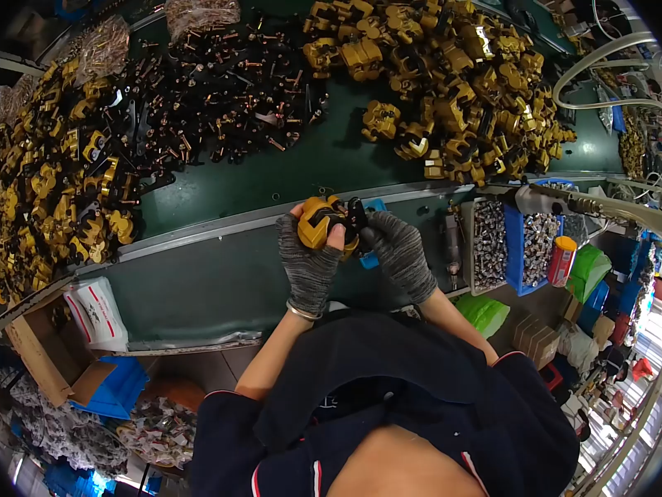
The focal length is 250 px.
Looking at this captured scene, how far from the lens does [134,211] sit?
0.456 meters

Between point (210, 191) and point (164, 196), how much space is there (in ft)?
0.367

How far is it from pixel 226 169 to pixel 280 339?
36.6 centimetres

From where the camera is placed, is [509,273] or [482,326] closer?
[509,273]

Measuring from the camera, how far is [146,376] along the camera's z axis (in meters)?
0.860

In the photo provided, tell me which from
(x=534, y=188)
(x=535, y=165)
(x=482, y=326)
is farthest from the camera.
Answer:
(x=482, y=326)

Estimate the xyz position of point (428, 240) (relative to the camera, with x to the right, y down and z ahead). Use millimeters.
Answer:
(242, -21, 603)

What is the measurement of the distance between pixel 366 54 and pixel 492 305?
891 mm

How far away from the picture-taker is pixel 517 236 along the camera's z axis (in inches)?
18.07

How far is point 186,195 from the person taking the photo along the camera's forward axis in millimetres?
481

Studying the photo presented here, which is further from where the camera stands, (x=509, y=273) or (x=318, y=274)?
(x=509, y=273)

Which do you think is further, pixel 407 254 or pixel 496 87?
pixel 496 87

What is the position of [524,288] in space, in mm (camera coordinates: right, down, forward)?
(487, 98, 494)

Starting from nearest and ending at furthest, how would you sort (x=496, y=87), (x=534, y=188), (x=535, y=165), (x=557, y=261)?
(x=534, y=188) → (x=496, y=87) → (x=557, y=261) → (x=535, y=165)

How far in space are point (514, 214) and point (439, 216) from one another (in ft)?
0.628

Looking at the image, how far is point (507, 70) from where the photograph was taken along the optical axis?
0.336m

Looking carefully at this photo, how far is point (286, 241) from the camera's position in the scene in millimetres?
318

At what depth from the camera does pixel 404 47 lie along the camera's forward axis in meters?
0.376

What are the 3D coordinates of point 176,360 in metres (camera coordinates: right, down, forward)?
(-1.146, 0.831, 1.499)

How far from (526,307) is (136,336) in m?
2.342

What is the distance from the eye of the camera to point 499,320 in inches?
30.60

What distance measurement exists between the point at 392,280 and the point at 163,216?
19.43 inches

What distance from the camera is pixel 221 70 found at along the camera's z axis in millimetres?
394
